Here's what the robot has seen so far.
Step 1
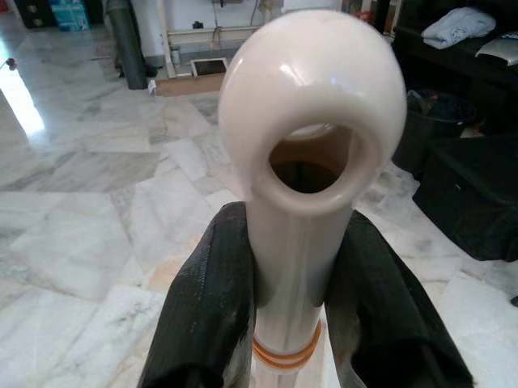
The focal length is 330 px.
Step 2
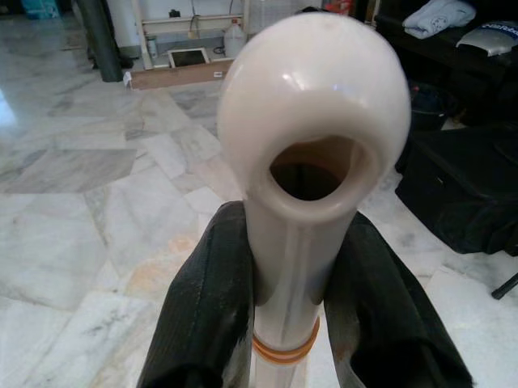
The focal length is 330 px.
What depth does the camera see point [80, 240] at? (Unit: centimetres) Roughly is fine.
103 cm
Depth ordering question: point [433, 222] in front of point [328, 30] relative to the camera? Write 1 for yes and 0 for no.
0
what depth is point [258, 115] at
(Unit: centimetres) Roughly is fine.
7 cm
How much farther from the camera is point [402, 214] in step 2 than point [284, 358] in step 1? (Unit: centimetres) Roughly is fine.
103 cm
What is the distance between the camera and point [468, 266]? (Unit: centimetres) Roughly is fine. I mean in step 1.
100 cm
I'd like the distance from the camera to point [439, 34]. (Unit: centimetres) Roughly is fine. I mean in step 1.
131 cm
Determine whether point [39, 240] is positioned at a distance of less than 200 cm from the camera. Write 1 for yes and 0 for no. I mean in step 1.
1
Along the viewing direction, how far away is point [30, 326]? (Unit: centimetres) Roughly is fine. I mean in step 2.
83 cm
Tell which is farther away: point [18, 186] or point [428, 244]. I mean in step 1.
Point [18, 186]
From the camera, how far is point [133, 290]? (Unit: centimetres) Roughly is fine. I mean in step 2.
90 cm
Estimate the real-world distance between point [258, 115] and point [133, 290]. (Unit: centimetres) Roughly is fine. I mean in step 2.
95 cm
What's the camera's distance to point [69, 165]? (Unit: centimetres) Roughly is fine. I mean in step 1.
139 cm
